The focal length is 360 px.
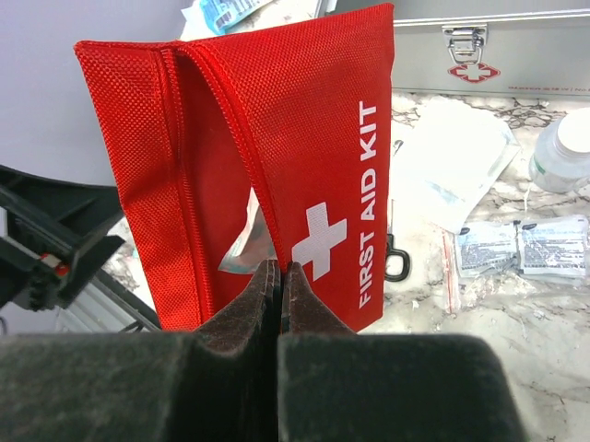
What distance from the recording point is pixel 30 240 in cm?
24.0

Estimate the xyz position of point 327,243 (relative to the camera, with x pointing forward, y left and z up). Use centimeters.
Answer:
(16.1, -1.3, -0.9)

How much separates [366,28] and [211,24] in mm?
435

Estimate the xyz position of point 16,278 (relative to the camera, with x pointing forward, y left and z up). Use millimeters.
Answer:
(243, 192, -37)

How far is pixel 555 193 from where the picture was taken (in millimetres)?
309

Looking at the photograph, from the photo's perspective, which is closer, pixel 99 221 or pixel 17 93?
pixel 99 221

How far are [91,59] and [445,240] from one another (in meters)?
0.321

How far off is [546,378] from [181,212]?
0.321 m

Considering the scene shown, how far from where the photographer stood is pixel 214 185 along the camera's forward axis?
5.98 inches

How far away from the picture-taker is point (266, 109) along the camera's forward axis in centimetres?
11.5

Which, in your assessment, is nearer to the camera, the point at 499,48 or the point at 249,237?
the point at 249,237

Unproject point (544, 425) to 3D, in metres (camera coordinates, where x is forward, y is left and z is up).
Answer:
(0.291, -0.201, -0.165)

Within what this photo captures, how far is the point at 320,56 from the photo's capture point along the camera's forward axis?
0.426 feet

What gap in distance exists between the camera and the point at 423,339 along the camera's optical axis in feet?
0.106

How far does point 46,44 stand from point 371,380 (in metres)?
0.611

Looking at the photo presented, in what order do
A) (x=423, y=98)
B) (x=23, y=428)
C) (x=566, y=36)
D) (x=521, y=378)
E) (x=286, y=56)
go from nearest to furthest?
(x=23, y=428) → (x=286, y=56) → (x=566, y=36) → (x=521, y=378) → (x=423, y=98)

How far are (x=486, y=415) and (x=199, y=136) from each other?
5.09 inches

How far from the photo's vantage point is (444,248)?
34.5 cm

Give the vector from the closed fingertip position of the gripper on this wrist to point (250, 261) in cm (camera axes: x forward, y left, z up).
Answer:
(2.2, 1.7, 0.2)

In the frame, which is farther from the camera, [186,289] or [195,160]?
[186,289]

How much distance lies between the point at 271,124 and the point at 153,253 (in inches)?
3.26

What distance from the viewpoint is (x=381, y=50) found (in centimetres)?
15.7

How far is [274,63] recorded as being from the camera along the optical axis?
0.118 m

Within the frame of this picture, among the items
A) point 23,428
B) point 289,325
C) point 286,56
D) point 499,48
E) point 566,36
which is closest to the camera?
point 23,428

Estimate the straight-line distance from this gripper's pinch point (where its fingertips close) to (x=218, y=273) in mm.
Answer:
38

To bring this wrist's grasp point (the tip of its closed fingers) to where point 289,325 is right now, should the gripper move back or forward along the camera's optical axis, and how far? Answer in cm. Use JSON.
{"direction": "back", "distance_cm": 6.8}

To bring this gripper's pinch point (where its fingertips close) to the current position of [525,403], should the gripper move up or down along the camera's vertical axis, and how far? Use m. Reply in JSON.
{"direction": "down", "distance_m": 0.132}
